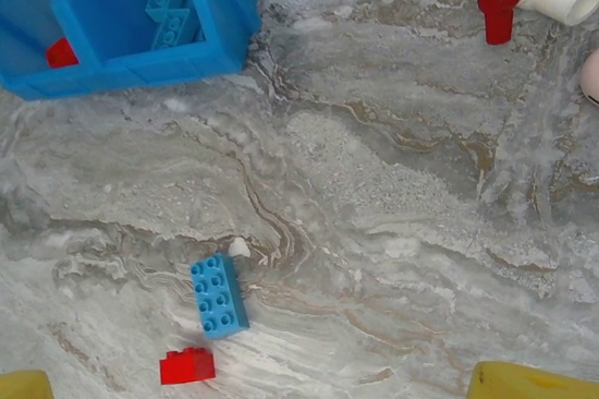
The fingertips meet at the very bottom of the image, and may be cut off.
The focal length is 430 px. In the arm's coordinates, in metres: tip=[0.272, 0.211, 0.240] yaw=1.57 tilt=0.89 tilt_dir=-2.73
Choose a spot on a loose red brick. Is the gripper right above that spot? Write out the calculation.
Loose red brick: pixel (187, 365)
Spot straight below the gripper: (413, 379)
Error right in the picture ≈ -0.159 m
Error up in the picture ≈ 0.014 m
Picture right, in the arm's axes = (cos(yaw), sin(yaw)) = (cos(1.57), sin(1.57)) = (0.001, 1.000)
Picture up, in the arm's axes = (-sin(yaw), cos(yaw)) = (-1.000, 0.001)
Move = error right × picture right + error up × picture up = -0.159 × (0.001, 1.000) + 0.014 × (-1.000, 0.001) = (-0.014, -0.159) m
Target = tip + move = (0.272, 0.211) + (-0.014, -0.159) = (0.258, 0.052) m
Length of the move = √((-0.014)² + (-0.159)²) = 0.160 m
Lined up (within 0.02 m)? 0.160 ≥ 0.02, so no
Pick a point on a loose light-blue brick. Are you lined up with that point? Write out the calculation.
Loose light-blue brick: pixel (219, 295)
Spot straight below the gripper: (413, 379)
Error right in the picture ≈ -0.134 m
Error up in the picture ≈ 0.067 m
Picture right, in the arm's axes = (cos(yaw), sin(yaw)) = (cos(1.57), sin(1.57)) = (0.001, 1.000)
Picture up, in the arm's axes = (-sin(yaw), cos(yaw)) = (-1.000, 0.001)
Move = error right × picture right + error up × picture up = -0.134 × (0.001, 1.000) + 0.067 × (-1.000, 0.001) = (-0.067, -0.134) m
Target = tip + move = (0.272, 0.211) + (-0.067, -0.134) = (0.205, 0.077) m
Length of the move = √((-0.067)² + (-0.134)²) = 0.150 m
Lined up (within 0.02 m)? 0.150 ≥ 0.02, so no
